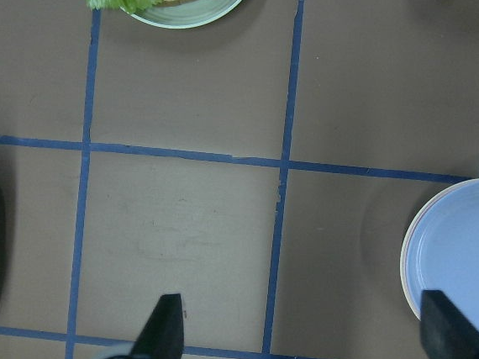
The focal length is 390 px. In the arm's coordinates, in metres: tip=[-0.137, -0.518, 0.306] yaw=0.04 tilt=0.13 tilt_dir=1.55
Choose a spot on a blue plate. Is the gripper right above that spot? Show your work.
Blue plate: at (469, 245)
Where the gripper would land: (279, 211)
Error right in the picture ≈ 0.227 m
Error up in the picture ≈ -0.045 m
Picture right, in the arm's axes = (cos(yaw), sin(yaw)) = (cos(0.04), sin(0.04)) = (0.999, 0.040)
Picture up, in the arm's axes = (-sin(yaw), cos(yaw)) = (-0.040, 0.999)
Move = error right * picture right + error up * picture up = 0.227 * (0.999, 0.040) + (-0.045) * (-0.040, 0.999) = (0.229, -0.036) m
Goal = tip + move = (-0.137, -0.518) + (0.229, -0.036) = (0.092, -0.554) m
Distance to move = sqrt(0.229^2 + (-0.036)^2) = 0.232 m
Lined up (within 0.02 m)? 0.232 >= 0.02, so no
